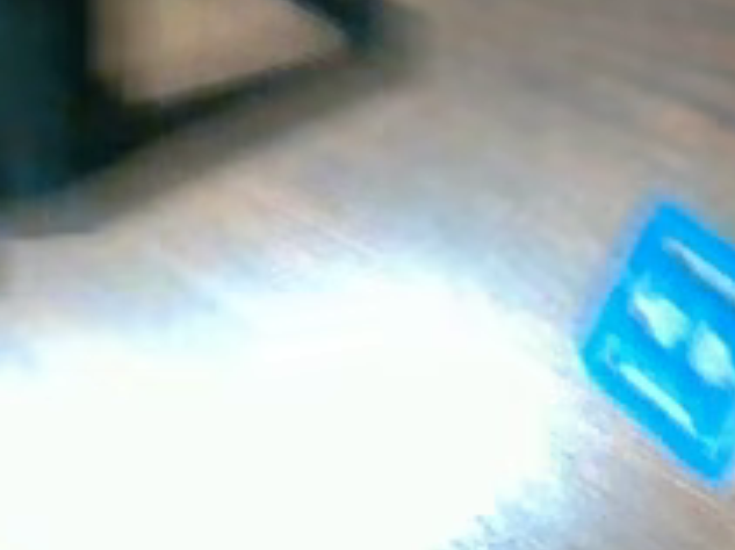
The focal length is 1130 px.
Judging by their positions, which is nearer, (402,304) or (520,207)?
(520,207)

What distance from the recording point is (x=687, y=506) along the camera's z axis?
0.264 m

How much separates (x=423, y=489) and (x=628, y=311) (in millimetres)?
171

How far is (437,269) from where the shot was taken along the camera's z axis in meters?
0.323

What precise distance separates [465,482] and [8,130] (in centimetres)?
17.8

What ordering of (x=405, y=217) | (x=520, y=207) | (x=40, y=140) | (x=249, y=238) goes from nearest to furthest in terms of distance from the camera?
(x=40, y=140), (x=520, y=207), (x=405, y=217), (x=249, y=238)

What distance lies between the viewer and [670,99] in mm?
266

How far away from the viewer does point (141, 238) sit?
44.2 cm

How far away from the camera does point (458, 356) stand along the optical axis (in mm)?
318

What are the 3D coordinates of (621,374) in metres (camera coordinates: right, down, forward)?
(0.038, 0.015, 0.169)

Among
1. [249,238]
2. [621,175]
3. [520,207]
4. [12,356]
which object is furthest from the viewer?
[12,356]

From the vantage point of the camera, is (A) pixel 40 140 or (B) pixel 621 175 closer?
(A) pixel 40 140

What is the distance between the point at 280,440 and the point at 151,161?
0.187m

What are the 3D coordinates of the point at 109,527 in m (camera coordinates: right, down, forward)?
(-0.104, 0.102, 0.461)

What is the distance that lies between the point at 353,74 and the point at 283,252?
6.01 inches

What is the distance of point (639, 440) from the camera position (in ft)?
0.896

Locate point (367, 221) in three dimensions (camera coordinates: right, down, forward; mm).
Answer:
(0, -17, 345)

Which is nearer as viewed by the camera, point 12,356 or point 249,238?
point 249,238

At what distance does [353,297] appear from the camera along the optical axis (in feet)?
1.145

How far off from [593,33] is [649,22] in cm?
1.6

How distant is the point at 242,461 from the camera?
15.49 inches

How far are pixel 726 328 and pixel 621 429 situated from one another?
0.125 m

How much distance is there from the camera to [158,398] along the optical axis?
17.07 inches
